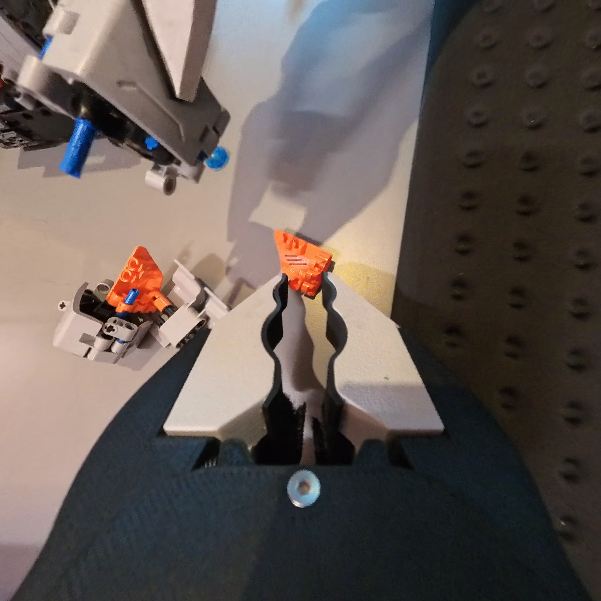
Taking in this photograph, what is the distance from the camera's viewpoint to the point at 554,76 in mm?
126

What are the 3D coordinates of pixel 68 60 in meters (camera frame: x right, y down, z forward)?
(-0.057, -0.059, 0.067)

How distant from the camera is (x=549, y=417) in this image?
0.346ft

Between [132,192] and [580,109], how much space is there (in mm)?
264

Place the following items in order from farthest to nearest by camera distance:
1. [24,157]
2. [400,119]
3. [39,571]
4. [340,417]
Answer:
1. [24,157]
2. [400,119]
3. [340,417]
4. [39,571]

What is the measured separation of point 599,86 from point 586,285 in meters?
0.10

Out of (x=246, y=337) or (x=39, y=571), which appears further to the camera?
(x=246, y=337)

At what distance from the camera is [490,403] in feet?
0.36

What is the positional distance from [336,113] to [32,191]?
0.25 m

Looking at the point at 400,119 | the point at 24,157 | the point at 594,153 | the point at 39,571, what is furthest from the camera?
the point at 24,157

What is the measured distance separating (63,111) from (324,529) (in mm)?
123

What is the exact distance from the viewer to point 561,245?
114 millimetres

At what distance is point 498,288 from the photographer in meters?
0.12

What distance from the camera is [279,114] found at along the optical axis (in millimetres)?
182

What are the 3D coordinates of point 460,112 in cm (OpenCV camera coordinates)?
(8.1, -9.5, 13.4)

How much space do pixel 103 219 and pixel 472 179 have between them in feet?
0.79

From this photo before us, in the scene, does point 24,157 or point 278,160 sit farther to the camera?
point 24,157

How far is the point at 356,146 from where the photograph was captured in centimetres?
16.5

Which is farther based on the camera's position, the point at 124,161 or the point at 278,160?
the point at 124,161

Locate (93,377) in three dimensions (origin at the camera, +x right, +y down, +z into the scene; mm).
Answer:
(-139, 52, 182)

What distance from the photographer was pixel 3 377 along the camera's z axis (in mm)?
200

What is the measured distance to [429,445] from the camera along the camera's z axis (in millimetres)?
59

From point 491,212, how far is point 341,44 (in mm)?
154
